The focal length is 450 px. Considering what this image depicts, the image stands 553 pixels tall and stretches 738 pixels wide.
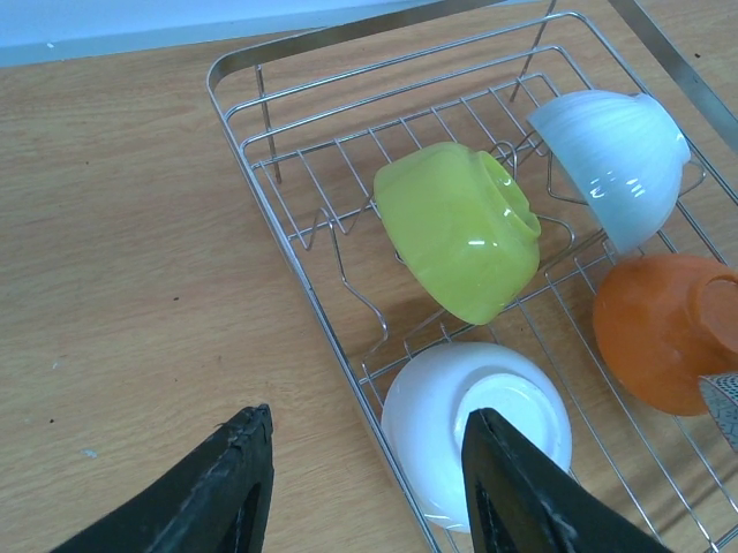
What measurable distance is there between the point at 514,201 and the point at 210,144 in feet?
0.790

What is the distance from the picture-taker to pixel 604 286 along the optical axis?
1.057 feet

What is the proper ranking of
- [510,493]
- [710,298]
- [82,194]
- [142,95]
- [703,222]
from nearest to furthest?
[510,493], [710,298], [82,194], [142,95], [703,222]

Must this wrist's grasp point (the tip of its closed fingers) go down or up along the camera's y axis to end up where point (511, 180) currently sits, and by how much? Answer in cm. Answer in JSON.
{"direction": "up", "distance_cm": 8.9}

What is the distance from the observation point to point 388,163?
1.238ft

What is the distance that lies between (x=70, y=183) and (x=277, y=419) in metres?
0.230

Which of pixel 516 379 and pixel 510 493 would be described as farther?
pixel 516 379

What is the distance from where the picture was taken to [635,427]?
32.7 cm

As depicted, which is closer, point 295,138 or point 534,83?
point 295,138

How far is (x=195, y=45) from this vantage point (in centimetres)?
39.1

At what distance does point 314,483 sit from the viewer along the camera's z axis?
28.3 centimetres

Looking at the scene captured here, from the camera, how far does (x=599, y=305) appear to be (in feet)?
1.041

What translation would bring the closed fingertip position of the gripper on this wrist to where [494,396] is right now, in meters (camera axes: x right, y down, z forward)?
(0.067, 0.031, 0.141)

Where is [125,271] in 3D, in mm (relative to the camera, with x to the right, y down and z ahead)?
(-167, -1, 312)

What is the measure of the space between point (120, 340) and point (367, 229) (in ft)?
0.622

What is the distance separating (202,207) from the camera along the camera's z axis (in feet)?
1.109

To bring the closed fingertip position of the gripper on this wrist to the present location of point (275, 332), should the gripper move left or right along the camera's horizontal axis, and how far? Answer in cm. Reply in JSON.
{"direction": "left", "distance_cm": 6.3}

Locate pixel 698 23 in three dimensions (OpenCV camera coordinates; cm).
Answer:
(37.5, -28.2, 50.6)

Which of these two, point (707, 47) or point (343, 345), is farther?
point (707, 47)

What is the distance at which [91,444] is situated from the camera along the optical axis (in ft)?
0.894

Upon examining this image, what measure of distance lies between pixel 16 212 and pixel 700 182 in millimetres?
578

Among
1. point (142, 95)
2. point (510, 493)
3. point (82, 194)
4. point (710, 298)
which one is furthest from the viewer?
point (142, 95)

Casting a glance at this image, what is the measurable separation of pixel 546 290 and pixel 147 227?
12.07 inches

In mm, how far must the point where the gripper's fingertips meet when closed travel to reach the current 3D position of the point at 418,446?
153

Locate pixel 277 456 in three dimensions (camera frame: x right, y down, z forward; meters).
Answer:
(-0.056, 0.117, 0.286)

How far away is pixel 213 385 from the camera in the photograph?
295mm

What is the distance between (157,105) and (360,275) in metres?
0.217
